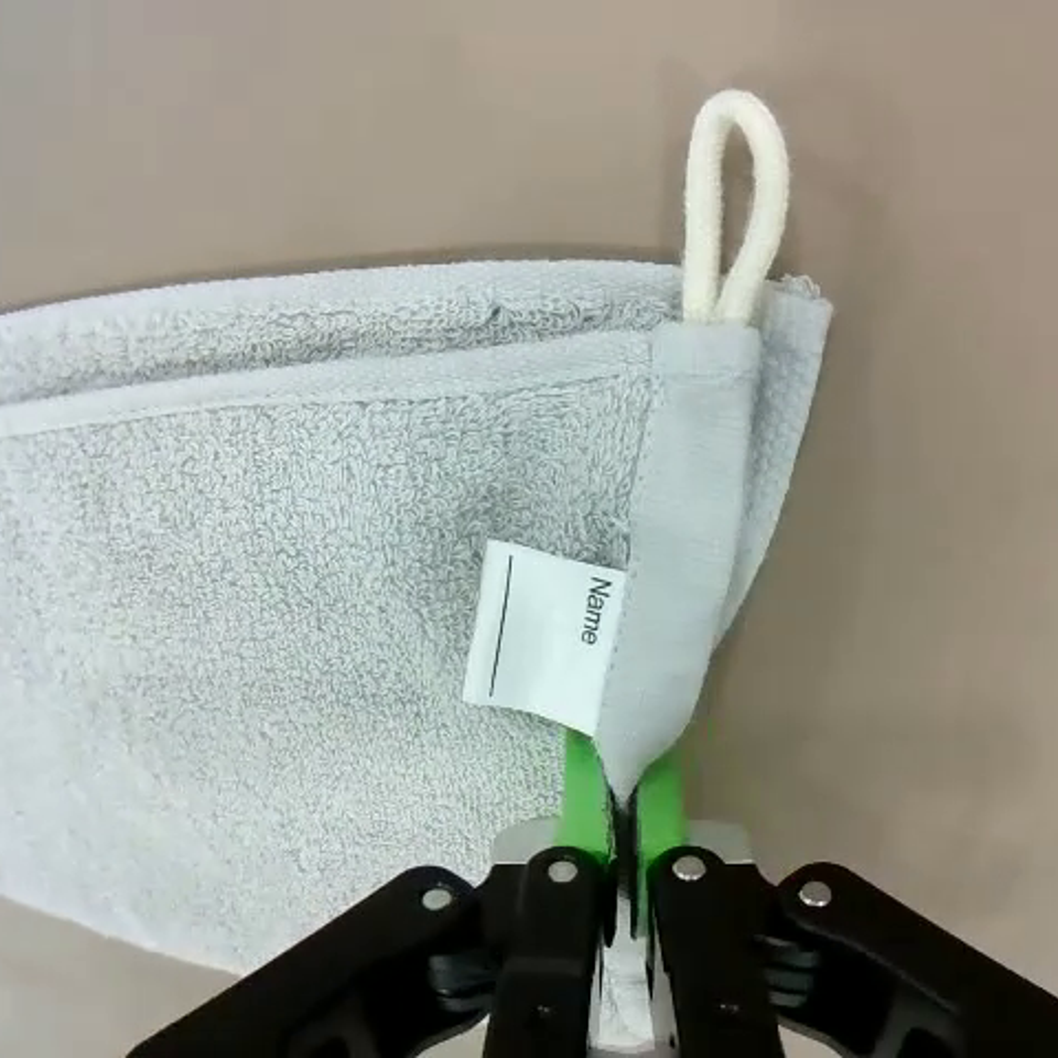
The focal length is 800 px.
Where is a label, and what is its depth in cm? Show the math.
Position in the image: (549, 611)
Edges: (477, 624), (611, 652)
Span in pixels = √((611 − 477)² + (652 − 624)²) = 137 px
Physical span ≈ 2.4 cm
Distance = focal length × physical span ÷ span in pixels = 800 × 2.4 ÷ 137 = 14.0 cm
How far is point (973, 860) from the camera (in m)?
0.163
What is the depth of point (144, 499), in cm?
14.9
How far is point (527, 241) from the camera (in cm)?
12.6
